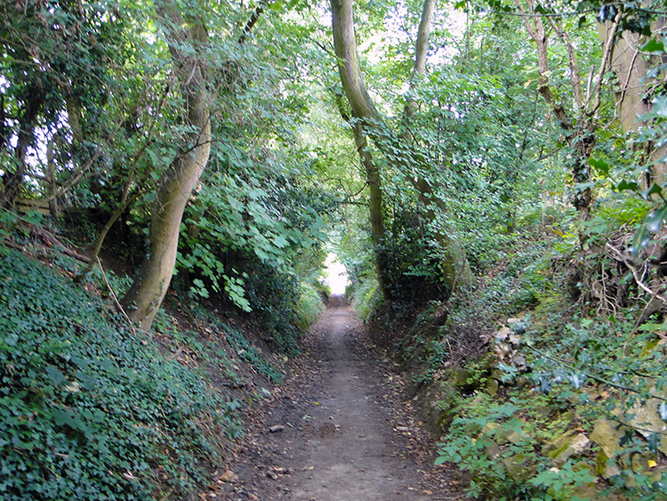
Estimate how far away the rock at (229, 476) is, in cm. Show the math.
Edge pixels: (218, 476), (237, 476)
Real size ≈ 24.2 cm
Apparent size = 237 - 218 = 19 px
Focal length ≈ 440 px
Depth = focal length * real size / apparent size = 440 * 24.2 / 19 = 560.4 cm
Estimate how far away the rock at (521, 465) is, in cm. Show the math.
Edge pixels: (507, 472), (534, 462)
Real size ≈ 29.1 cm
Apparent size = sqrt((534 - 507)^2 + (472 - 462)^2) = 29 px
Depth = focal length * real size / apparent size = 440 * 29.1 / 29 = 441.5 cm
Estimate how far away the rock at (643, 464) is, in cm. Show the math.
Edge pixels: (630, 462), (656, 462)
Real size ≈ 20.6 cm
Apparent size = 656 - 630 = 26 px
Depth = focal length * real size / apparent size = 440 * 20.6 / 26 = 348.6 cm
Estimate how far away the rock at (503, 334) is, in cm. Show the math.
Edge pixels: (496, 338), (508, 327)
Real size ≈ 24.9 cm
Apparent size = sqrt((508 - 496)^2 + (338 - 327)^2) = 16 px
Depth = focal length * real size / apparent size = 440 * 24.9 / 16 = 684.8 cm
